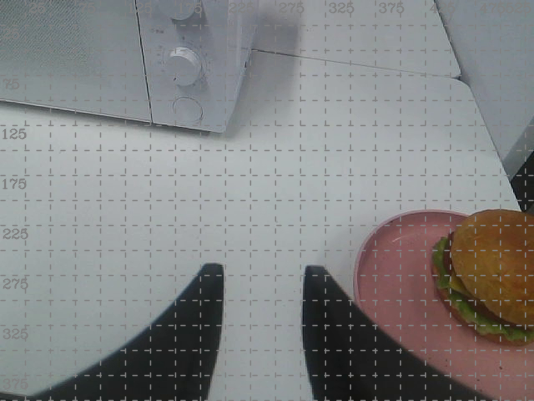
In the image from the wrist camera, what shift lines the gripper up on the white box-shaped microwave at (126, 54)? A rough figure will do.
Left 14 cm and up 4 cm.
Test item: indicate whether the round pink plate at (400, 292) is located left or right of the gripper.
Right.
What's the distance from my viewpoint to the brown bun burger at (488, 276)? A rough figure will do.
32 cm.
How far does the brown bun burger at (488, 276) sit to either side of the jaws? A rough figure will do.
Right 17 cm.
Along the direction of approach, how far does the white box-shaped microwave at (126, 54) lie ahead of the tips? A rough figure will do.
37 cm.
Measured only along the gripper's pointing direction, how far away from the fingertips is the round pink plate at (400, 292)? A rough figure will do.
22 cm.
